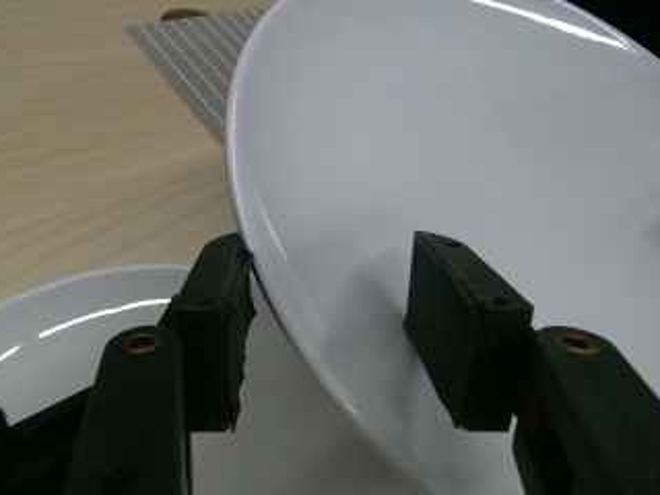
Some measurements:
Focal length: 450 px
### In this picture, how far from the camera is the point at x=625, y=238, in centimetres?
Approximately 15.5 cm

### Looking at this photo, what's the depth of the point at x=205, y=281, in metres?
Approximately 0.077 m

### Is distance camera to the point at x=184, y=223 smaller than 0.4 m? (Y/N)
Y

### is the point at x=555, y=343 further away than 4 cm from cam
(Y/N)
Y

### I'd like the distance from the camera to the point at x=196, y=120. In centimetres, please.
Approximately 27.8 cm

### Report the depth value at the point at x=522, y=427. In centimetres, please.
Approximately 7.0 cm

